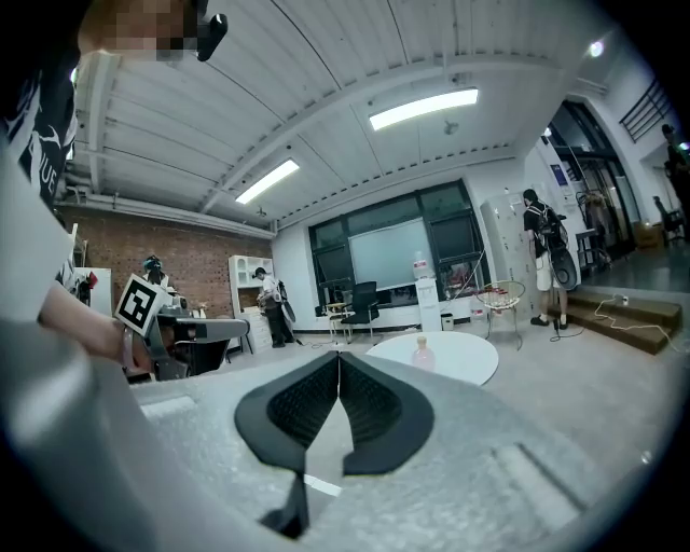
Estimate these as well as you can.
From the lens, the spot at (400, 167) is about 254.0 centimeters away.
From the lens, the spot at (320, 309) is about 356.1 centimeters away.
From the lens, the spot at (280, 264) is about 386.2 centimeters away.
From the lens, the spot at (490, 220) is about 185.4 centimeters away.
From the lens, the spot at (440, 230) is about 271.0 centimeters away.
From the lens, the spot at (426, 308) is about 226.8 centimeters away.
